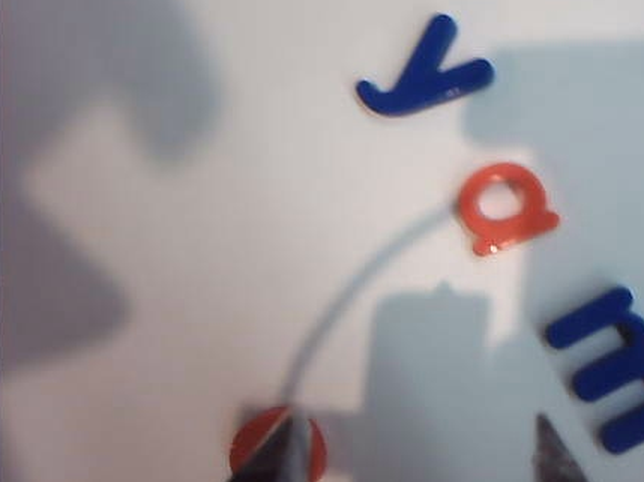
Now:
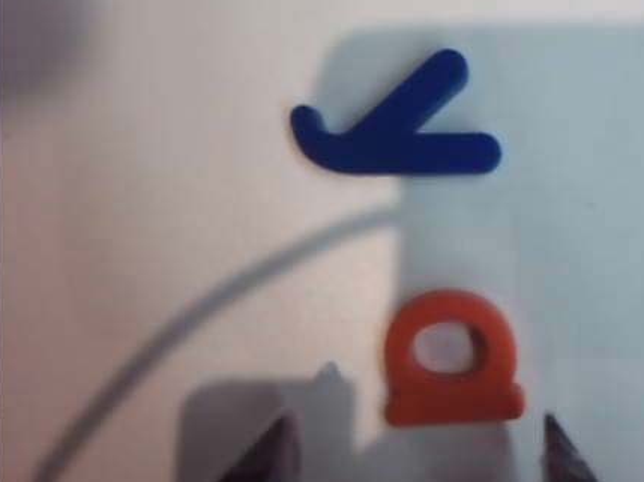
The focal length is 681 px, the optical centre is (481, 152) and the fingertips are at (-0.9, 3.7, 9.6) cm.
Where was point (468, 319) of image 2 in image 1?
[506, 178]
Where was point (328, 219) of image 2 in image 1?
[400, 148]
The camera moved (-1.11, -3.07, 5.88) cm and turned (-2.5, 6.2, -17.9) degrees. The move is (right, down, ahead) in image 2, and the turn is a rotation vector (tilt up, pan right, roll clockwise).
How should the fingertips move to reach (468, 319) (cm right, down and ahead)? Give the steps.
Match in image 1: (506, 178)
Lens distortion: small
Without the rotation = (506, 178) rotated by (2.5, -6.2, 17.9) degrees = (429, 144)
Shift in y = 144 − 319 = -175 px
Pixels from centre = 144 − 152 = -8 px
Depth = (focal length × move down − pixels from centre × move ahead) ÷ shift = (681 × (-3.07) − (-8) × 5.88) ÷ (-175) = (-2090.67 − (-47.04)) ÷ (-175) = -2043.63 ÷ (-175) = 11.7 cm
Right of the camera = (x − centre x) × depth ÷ focal length = (468 − 481) × 11.7 ÷ 681 = -0.2 cm
Down from the camera = (y − centre y) × depth ÷ focal length = (319 − 152) × 11.7 ÷ 681 = 2.9 cm
From the fingertips = (right, down, depth) − fingertips = (-0.2, 2.9, 11.7) − (-0.9, 3.7, 9.6) = (0.7, -0.8, 2.1) cm
Between the fingers? no
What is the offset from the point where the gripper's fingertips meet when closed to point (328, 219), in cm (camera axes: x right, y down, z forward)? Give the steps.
Match in image 1: (400, 148)
Lens distortion: small
Without the rotation = (400, 148) rotated by (2.5, -6.2, 17.9) degrees = (335, 82)
Shift in y = 82 − 219 = -137 px
Pixels from centre = 82 − 152 = -70 px
Depth = (focal length × move down − pixels from centre × move ahead) ÷ shift = (681 × (-3.07) − (-70) × 5.88) ÷ (-137) = (-2090.67 − (-411.6)) ÷ (-137) = -1679.07 ÷ (-137) = 12.3 cm
Right of the camera = (x − centre x) × depth ÷ focal length = (328 − 481) × 12.3 ÷ 681 = -2.8 cm
Down from the camera = (y − centre y) × depth ÷ focal length = (219 − 152) × 12.3 ÷ 681 = 1.2 cm
From the fingertips = (right, down, depth) − fingertips = (-2.8, 1.2, 12.3) − (-0.9, 3.7, 9.6) = (-1.9, -2.5, 2.7) cm
Between the fingers? no
